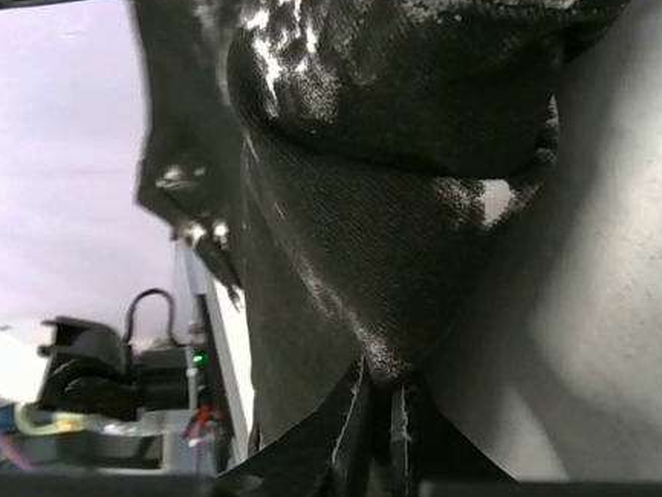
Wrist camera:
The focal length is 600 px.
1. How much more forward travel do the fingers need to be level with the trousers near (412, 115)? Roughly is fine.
About 2 centimeters, forward only.
